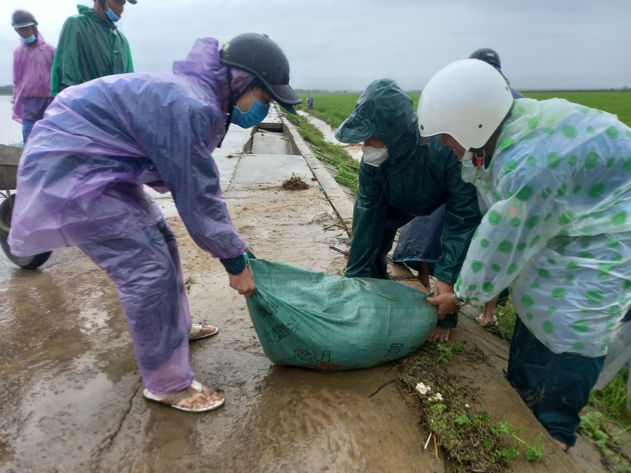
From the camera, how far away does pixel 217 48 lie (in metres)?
1.73

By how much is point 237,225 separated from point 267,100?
8.21 feet

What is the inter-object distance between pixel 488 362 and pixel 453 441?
649mm

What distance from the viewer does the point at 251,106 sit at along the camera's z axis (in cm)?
177

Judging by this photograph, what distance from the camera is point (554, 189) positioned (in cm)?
151

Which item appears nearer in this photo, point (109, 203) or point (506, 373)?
point (109, 203)

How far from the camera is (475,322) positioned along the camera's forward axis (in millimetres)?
2783

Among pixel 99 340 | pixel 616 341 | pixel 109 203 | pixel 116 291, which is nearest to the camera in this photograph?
pixel 109 203

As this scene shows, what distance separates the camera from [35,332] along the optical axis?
2.29 meters

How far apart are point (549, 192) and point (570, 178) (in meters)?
0.11

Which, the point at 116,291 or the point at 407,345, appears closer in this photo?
the point at 407,345

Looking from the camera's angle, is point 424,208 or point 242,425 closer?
point 242,425

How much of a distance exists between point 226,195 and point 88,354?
3390mm

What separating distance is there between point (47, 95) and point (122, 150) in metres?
3.09

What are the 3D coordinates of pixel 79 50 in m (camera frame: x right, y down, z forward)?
(-1.70, -1.34, 3.15)

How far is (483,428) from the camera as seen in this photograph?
1682 mm

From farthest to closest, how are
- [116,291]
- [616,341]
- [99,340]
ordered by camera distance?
[116,291] > [99,340] > [616,341]

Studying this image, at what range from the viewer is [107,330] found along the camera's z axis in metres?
2.36

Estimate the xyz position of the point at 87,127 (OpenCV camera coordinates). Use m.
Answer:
(-0.81, -0.39, 1.56)

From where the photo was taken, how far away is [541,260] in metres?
1.70

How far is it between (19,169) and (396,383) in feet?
5.71

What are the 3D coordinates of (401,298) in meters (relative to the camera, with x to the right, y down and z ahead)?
(0.41, 0.30, 2.11)

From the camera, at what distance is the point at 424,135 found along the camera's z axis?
181cm
